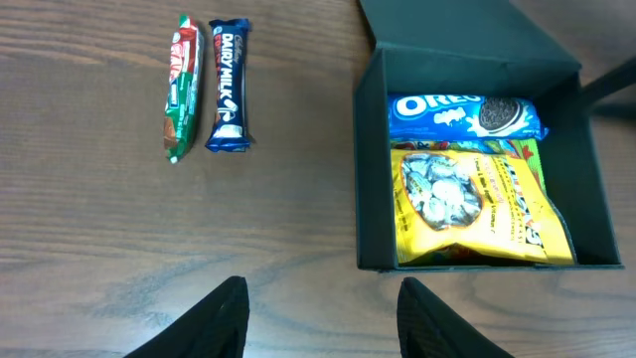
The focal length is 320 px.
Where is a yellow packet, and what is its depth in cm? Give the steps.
Location: (471, 202)
Endpoints: (482, 253), (483, 154)
Size in pixels = √((483 − 482)² + (253 − 154)²) = 99 px
Physical size ≈ 9.0 cm
Distance from the camera = focal length × physical size / size in pixels = 320 × 9.0 / 99 = 29.1 cm
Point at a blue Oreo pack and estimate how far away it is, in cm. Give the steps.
Location: (431, 117)
Endpoints: (468, 95), (468, 139)
Size in pixels = 139 − 95 = 44 px
Physical size ≈ 4.2 cm
Distance from the camera = focal length × physical size / size in pixels = 320 × 4.2 / 44 = 30.5 cm
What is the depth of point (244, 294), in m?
0.09
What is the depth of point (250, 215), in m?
0.29
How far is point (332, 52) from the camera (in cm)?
35.0
